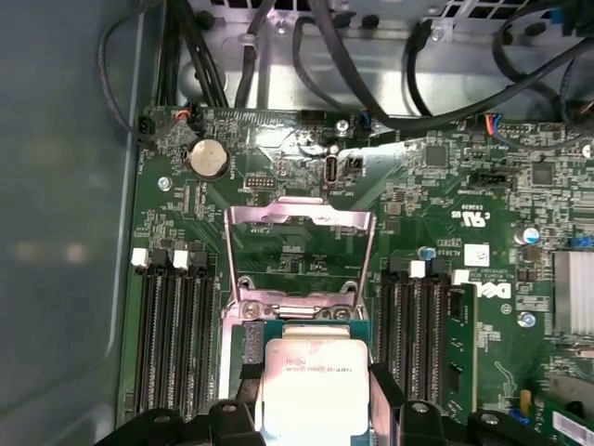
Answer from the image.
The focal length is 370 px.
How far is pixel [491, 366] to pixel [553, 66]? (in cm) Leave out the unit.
16

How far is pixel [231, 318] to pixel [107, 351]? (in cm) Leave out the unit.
6

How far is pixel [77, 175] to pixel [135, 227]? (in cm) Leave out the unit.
5

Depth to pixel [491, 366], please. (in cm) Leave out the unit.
19

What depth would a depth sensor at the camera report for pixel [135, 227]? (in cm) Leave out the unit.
20

